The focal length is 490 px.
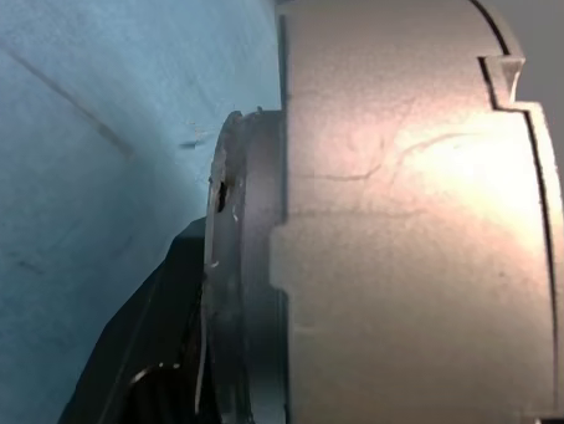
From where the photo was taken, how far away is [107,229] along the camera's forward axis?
0.413 feet

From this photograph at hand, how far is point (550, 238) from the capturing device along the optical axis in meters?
0.06

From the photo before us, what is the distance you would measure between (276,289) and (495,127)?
0.04 meters

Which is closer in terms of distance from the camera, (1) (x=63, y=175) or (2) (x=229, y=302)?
(2) (x=229, y=302)

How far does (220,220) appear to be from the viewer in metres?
0.07

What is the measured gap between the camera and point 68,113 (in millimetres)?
126

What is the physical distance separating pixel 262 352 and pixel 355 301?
1.9 centimetres

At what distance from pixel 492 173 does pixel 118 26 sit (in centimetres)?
13.6

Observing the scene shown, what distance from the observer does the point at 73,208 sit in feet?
0.39

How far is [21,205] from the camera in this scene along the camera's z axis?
10.4cm

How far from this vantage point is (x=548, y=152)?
0.06 m

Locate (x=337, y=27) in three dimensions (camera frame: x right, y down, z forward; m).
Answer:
(0.008, -0.027, 0.069)

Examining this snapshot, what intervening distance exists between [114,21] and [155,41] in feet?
0.07

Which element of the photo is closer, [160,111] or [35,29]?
[35,29]

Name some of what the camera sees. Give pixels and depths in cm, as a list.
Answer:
- lid [414, 246]: 5.8 cm

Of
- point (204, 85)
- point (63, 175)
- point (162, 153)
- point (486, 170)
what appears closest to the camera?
point (486, 170)

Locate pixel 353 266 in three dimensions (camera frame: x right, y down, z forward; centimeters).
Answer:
(0.8, 0.6, 5.6)

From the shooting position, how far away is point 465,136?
0.200 ft
